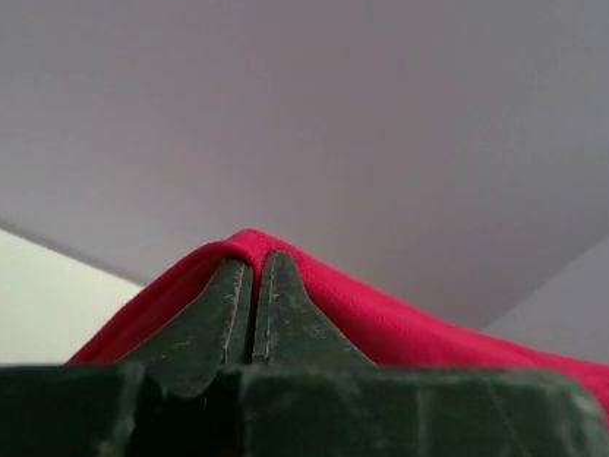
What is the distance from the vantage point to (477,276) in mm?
1083

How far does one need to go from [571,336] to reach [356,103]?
1.932ft

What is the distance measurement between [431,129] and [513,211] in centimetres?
23.8

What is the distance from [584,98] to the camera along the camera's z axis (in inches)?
31.35

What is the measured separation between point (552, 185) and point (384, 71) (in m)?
0.358

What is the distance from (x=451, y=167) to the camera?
88.6 centimetres

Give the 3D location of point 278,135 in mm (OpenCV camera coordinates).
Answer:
(-37, -134, 814)

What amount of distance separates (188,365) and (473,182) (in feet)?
2.909

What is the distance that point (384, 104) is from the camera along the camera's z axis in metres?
0.794

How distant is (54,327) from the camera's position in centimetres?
78.6

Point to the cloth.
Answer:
[426, 327]

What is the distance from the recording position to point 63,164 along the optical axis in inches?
31.70

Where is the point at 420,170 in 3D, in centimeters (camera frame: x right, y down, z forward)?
(17.9, -9.0, 88.7)

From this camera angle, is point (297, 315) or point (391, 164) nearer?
point (297, 315)

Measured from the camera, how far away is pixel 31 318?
2.524 feet

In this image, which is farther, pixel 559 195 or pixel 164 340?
pixel 559 195

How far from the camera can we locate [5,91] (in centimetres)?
71.5
